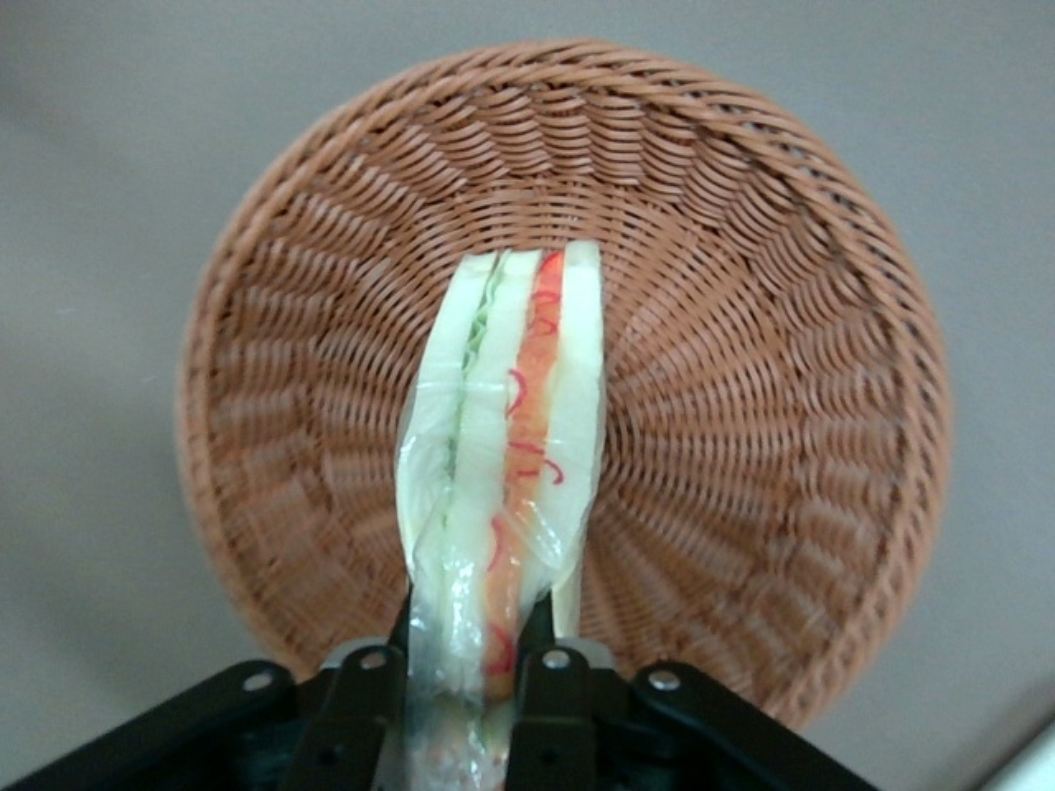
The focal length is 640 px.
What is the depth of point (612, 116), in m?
0.228
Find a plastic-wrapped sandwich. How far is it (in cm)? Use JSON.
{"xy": [503, 421], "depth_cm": 16.1}
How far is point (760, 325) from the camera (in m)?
0.262
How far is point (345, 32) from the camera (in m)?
0.277
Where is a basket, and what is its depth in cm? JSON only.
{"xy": [764, 519], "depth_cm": 27.5}
